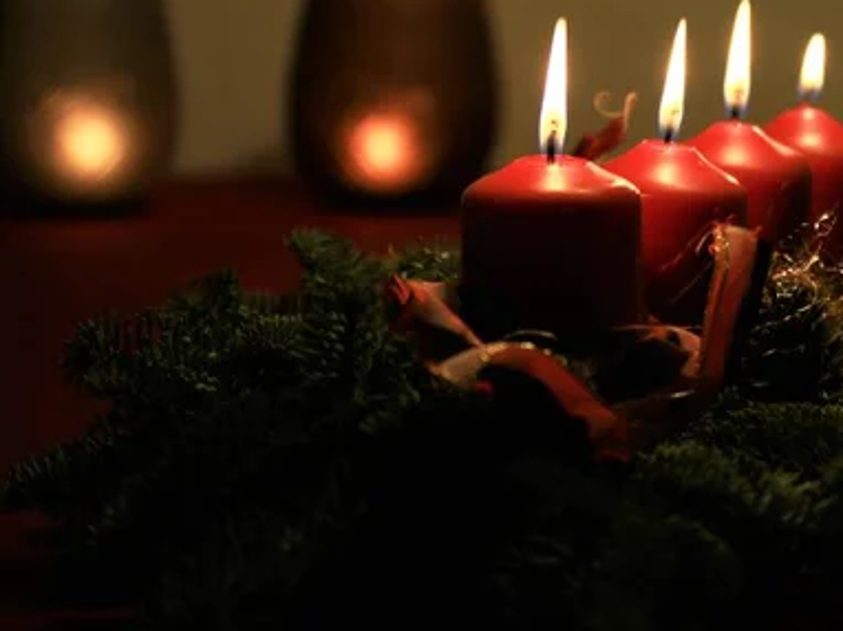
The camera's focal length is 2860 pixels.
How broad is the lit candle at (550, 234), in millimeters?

52 mm

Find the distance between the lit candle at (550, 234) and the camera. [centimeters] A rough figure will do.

84 cm

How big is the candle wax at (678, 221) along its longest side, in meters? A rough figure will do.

0.06 m

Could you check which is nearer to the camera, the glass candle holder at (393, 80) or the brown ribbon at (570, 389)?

the brown ribbon

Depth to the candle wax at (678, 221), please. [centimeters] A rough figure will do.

89 cm

